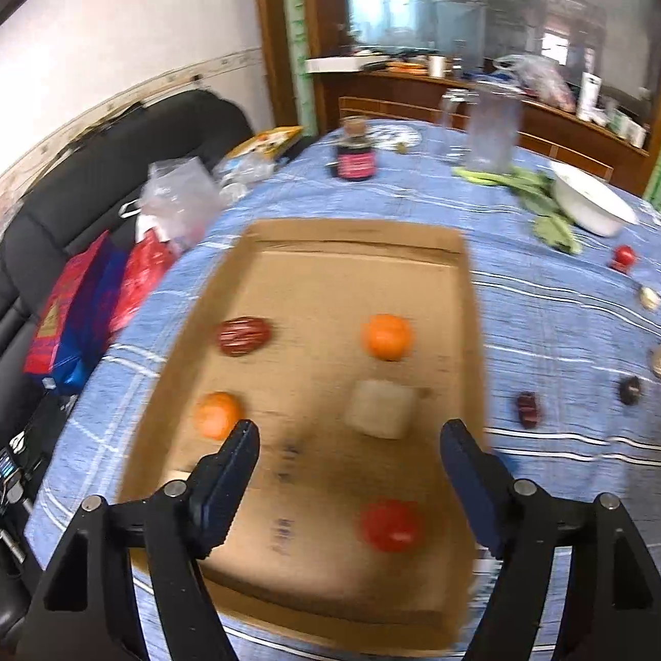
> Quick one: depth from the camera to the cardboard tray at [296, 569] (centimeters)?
It's about 14.4 cm away.
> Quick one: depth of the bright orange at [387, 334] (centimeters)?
It's about 21.0 cm away.
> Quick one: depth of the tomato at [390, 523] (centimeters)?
It's about 13.9 cm away.
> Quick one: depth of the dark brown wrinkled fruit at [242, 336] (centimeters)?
It's about 22.1 cm away.
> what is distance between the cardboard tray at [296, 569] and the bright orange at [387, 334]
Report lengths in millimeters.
Looks like 161 mm.
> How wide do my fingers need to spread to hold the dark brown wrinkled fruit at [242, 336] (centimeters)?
Best guess: 2.8 cm.
